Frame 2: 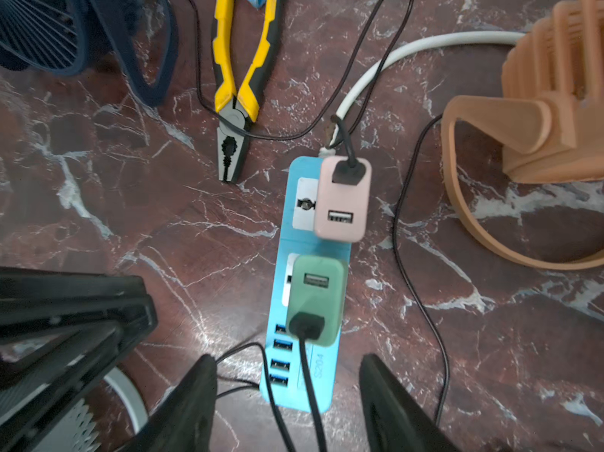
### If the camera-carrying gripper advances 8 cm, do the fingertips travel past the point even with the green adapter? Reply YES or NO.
YES.

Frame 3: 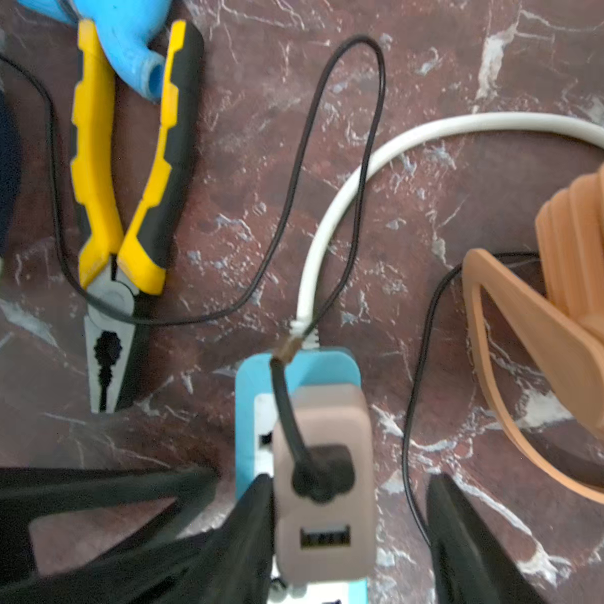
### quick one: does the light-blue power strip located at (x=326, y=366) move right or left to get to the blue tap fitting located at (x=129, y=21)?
Left.

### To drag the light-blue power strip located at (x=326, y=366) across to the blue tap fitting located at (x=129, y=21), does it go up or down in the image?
Up.

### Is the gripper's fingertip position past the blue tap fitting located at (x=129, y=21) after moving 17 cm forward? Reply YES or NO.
YES.

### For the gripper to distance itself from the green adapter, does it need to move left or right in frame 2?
Left.

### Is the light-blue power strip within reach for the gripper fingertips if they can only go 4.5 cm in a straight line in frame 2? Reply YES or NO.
NO.

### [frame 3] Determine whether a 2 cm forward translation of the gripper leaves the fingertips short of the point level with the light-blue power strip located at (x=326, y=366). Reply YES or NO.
YES.

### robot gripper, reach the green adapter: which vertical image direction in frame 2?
Up.

